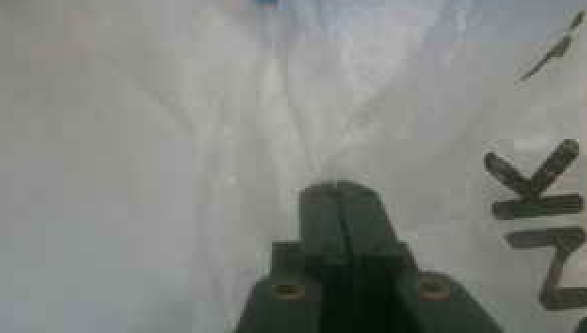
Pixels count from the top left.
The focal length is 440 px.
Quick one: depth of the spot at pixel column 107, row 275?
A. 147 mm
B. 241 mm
A. 147 mm
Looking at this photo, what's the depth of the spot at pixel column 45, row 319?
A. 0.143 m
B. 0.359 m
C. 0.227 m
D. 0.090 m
A. 0.143 m
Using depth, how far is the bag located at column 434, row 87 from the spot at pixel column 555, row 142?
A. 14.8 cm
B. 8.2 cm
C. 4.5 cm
C. 4.5 cm
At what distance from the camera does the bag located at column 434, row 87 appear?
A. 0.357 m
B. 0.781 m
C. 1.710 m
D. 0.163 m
D. 0.163 m
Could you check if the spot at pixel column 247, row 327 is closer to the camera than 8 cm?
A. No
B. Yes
B. Yes
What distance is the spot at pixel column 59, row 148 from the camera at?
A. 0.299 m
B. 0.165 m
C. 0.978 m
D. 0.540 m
B. 0.165 m
